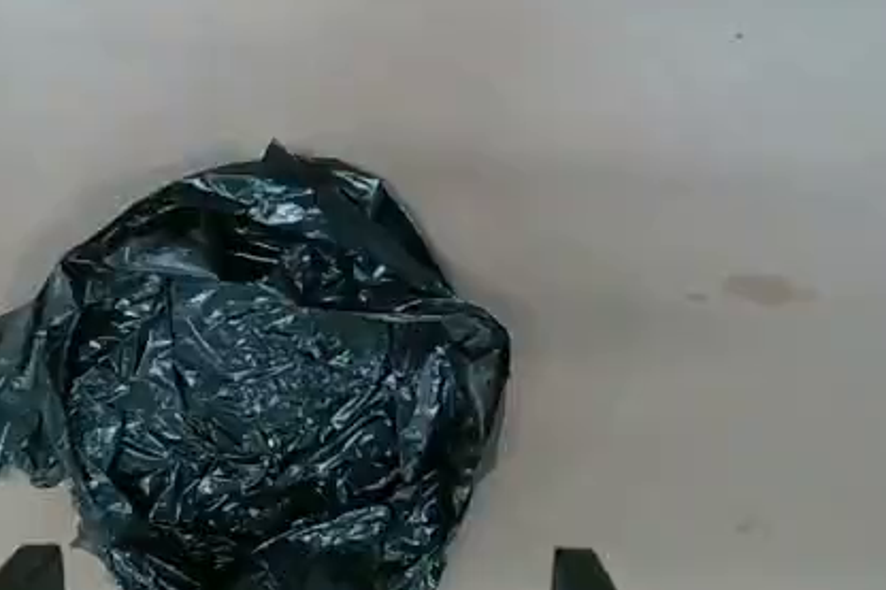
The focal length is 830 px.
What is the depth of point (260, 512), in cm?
64.1
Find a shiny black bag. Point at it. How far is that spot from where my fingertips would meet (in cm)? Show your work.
Where the fingertips would meet: pixel (313, 561), depth: about 15.6 cm
Shiny black bag: pixel (256, 382), depth: about 61.3 cm
Forward = object depth - fingertip depth = 61.3 - 15.6 = 45.7 cm
Right of the fingertips: about -6.6 cm
Down from the fingertips: about 1.5 cm
Distance = sqrt(forward^2 + right^2 + down^2) = sqrt(45.7^2 + (-6.6)^2 + 1.5^2) = 46.2 cm
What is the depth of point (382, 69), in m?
0.570
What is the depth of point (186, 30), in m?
0.552
